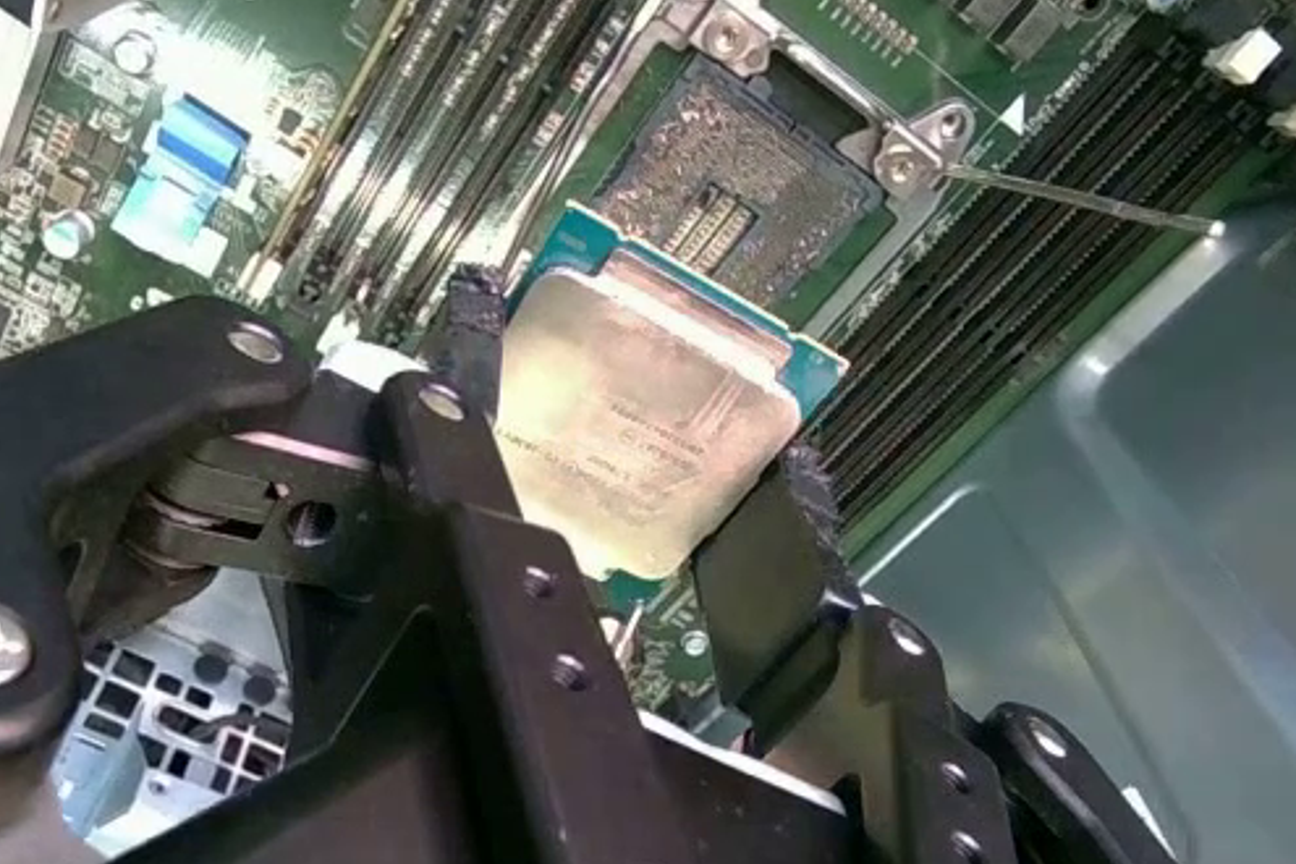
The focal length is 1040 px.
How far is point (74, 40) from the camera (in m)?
0.212
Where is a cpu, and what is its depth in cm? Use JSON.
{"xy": [655, 386], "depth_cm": 14.0}
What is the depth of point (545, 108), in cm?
21.4
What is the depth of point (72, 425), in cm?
8.2
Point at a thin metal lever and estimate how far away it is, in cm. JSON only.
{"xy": [1082, 197], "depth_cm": 21.9}
